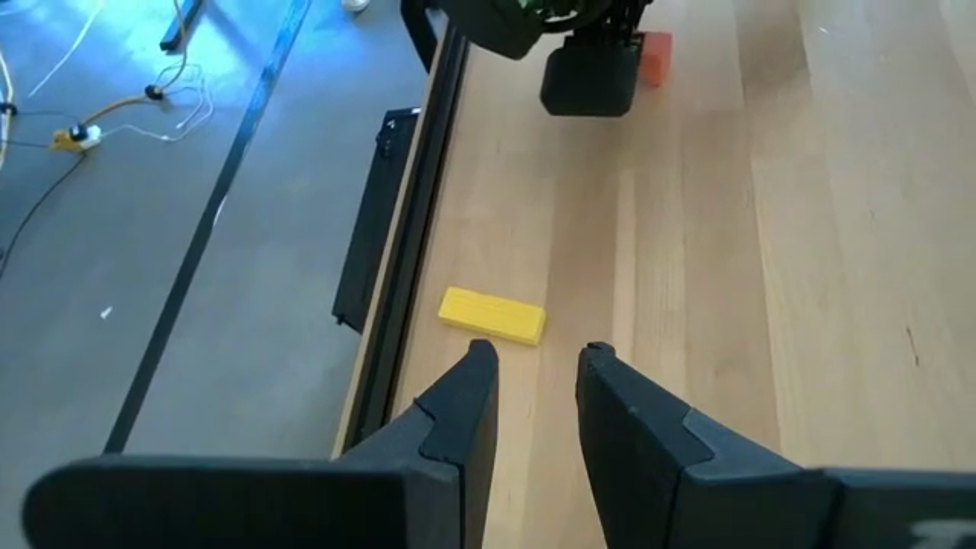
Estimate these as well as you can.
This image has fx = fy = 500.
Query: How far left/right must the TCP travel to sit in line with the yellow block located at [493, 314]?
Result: 1.0 cm to the left
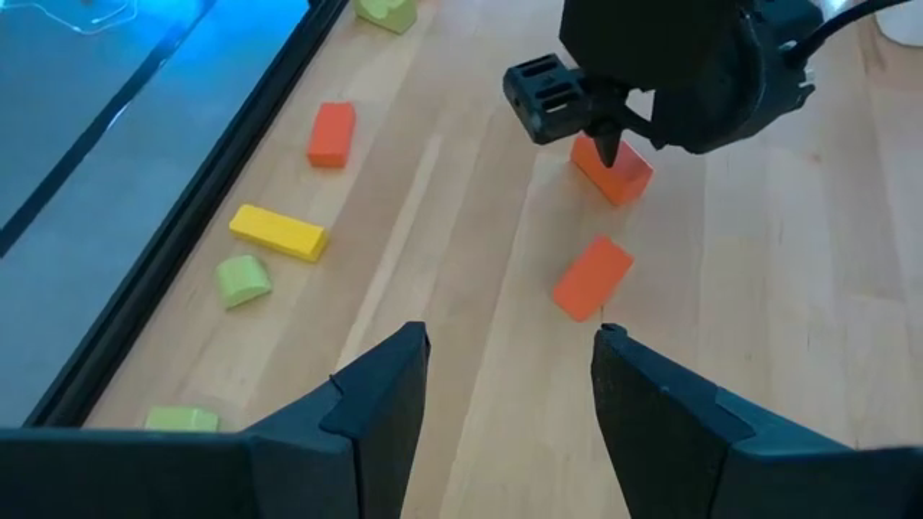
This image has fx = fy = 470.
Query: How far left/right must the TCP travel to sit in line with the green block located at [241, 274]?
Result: 17.3 cm to the left
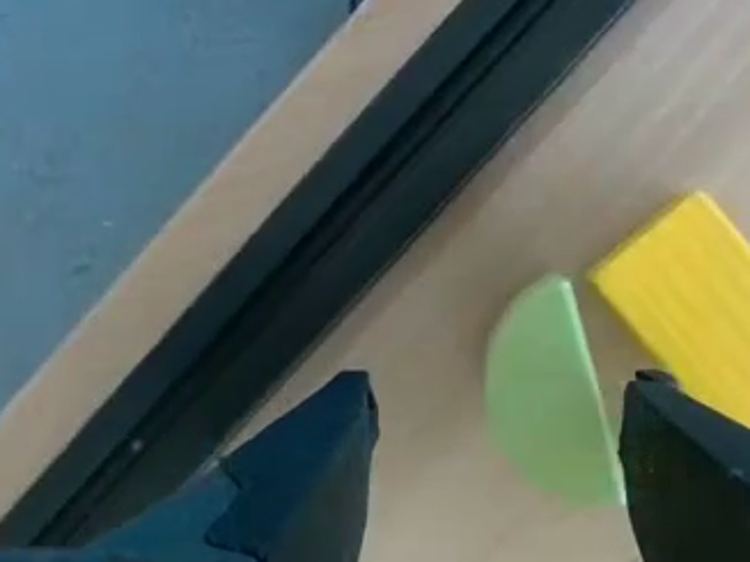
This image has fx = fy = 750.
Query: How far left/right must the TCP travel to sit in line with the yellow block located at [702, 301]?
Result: 3.9 cm to the right
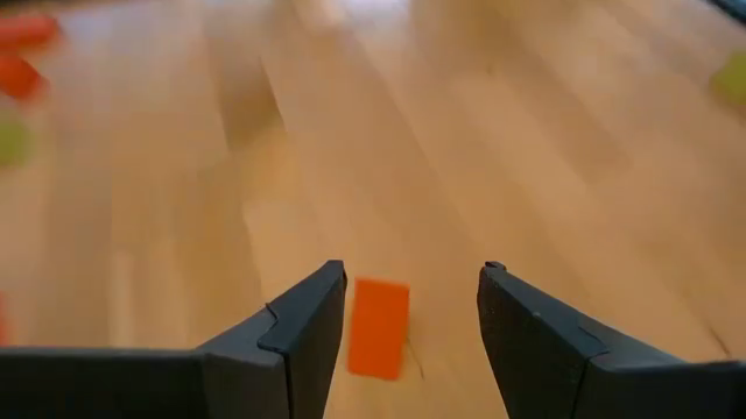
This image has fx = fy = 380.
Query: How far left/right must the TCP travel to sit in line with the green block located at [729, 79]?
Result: 27.9 cm to the right
